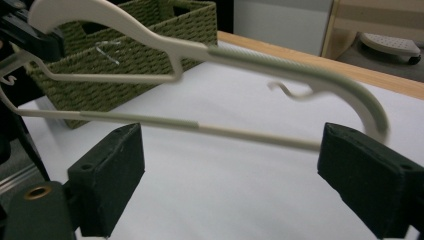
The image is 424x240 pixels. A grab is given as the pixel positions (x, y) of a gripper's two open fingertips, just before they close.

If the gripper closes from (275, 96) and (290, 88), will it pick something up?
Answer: Yes

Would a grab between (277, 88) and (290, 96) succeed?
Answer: No

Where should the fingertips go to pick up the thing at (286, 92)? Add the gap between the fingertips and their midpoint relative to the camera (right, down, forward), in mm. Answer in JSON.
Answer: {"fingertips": [[276, 95], [290, 89]], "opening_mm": 34, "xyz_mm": [133, -50, 400]}

